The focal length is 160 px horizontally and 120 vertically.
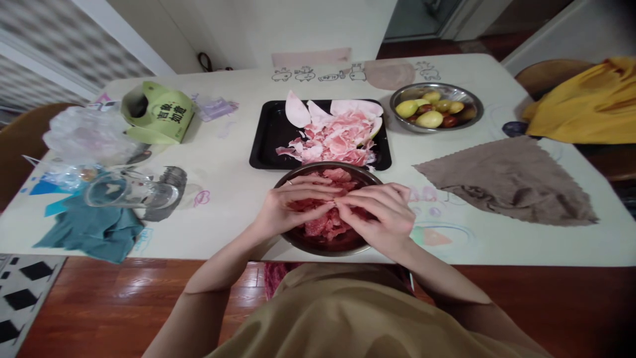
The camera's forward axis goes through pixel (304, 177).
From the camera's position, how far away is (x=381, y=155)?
35.7cm

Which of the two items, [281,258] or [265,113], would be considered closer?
[281,258]

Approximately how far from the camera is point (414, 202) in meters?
0.34

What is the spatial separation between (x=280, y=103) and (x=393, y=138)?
1.089 feet

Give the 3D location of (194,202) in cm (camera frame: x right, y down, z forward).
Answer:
(-27.0, 8.1, 38.3)

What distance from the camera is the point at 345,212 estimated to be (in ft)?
0.67

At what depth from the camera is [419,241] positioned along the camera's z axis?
303 mm

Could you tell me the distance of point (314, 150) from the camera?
376 millimetres

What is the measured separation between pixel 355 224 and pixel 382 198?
2.33 inches

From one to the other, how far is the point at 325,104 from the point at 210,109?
0.35m

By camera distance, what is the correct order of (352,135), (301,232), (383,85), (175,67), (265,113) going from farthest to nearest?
(175,67) → (383,85) → (265,113) → (352,135) → (301,232)

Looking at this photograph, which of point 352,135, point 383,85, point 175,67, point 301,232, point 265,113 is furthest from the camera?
point 175,67

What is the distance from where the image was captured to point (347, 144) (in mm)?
349

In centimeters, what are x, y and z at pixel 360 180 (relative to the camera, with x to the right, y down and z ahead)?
(11.5, 0.6, 31.5)

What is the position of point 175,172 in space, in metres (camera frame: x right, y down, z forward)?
(-0.348, -0.019, 0.423)

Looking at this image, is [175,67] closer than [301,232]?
No

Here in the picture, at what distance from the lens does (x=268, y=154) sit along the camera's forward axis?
1.359ft

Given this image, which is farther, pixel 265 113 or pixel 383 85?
pixel 383 85

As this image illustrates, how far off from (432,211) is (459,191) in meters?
0.08

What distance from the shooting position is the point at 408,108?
37.1 cm

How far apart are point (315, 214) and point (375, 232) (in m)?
0.08

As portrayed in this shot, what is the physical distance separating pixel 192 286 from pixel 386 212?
0.35 m

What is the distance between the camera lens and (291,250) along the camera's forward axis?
0.32 m
